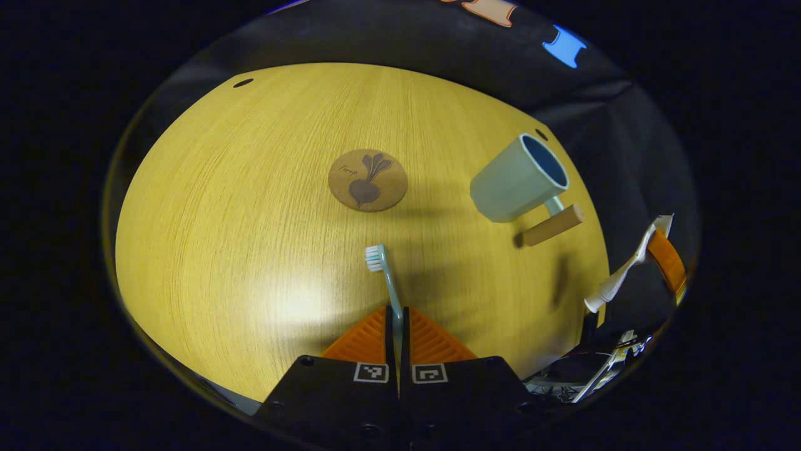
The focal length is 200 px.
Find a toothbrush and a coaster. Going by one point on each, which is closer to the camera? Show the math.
Toothbrush: at (377, 251), depth ≈ 15.9 cm
Coaster: at (368, 183), depth ≈ 19.8 cm
Compare the depths: 15.9 < 19.8
Answer: toothbrush
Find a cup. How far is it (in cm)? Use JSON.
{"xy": [521, 182], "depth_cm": 15.8}
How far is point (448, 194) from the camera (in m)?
0.222
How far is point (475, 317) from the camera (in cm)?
17.3
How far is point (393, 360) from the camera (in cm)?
7.9
